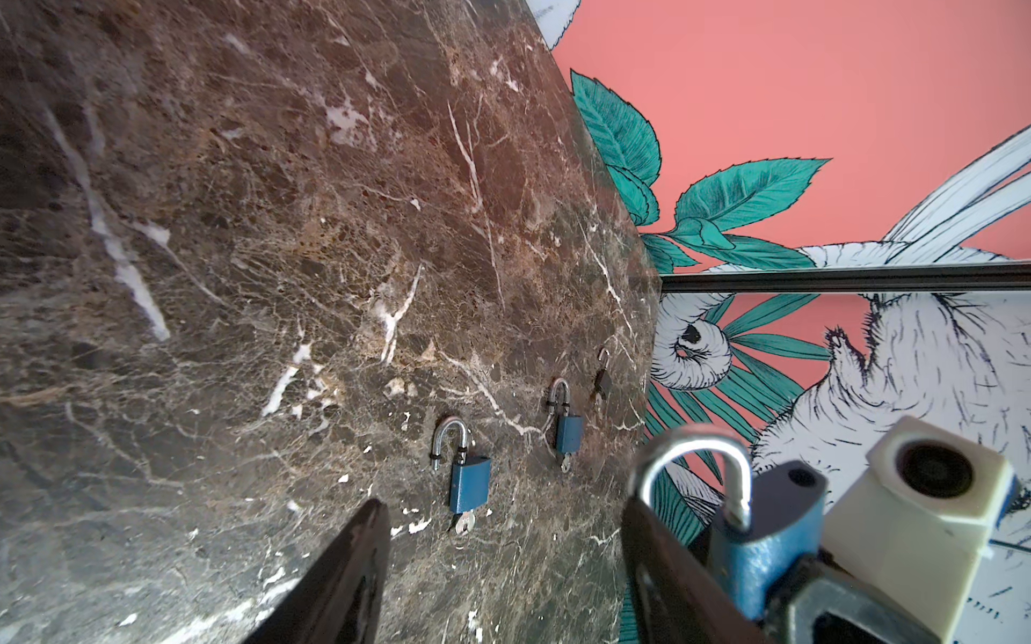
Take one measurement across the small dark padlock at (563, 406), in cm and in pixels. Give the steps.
Real span ~ 8.7 cm
Opposite edges: (557, 378), (573, 452)
Apparent span = sqrt((573 - 557)**2 + (452 - 378)**2) = 76 px
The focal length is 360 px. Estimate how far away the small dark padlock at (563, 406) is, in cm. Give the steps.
Distance from the camera = focal length * real span / apparent span = 360 * 8.7 / 76 = 41.2 cm
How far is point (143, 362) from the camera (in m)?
0.150
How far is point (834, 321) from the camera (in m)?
0.679
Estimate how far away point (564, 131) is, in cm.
43.4
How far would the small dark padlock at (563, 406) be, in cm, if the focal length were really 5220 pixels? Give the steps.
Distance from the camera = focal length * real span / apparent span = 5220 * 8.7 / 76 = 597.6 cm
